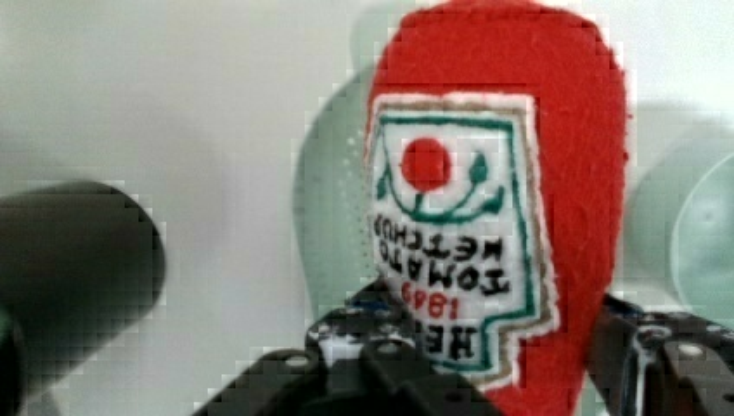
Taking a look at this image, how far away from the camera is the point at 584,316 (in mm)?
133

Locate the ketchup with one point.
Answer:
[509, 200]
